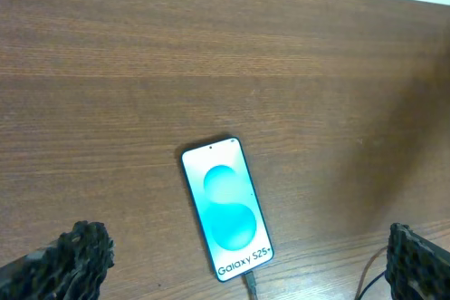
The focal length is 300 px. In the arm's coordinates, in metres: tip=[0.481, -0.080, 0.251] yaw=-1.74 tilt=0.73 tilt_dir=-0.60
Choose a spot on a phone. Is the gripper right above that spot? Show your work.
Phone: pixel (220, 183)
Where the gripper would land: (171, 207)
Gap right in the image ≈ 0.053 m
Gap up in the image ≈ 0.028 m
Image right, in the arm's axes = (cos(yaw), sin(yaw)) = (cos(-1.74), sin(-1.74)) = (-0.168, -0.986)
Image up, in the arm's axes = (-sin(yaw), cos(yaw)) = (0.986, -0.168)
Move = gap right × image right + gap up × image up = 0.053 × (-0.168, -0.986) + 0.028 × (0.986, -0.168) = (0.019, -0.057) m
New position = tip + move = (0.481, -0.080) + (0.019, -0.057) = (0.500, -0.137) m
Length of the move = √(0.019² + (-0.057)²) = 0.060 m
Lined up (within 0.02 m)? 0.060 ≥ 0.02, so no
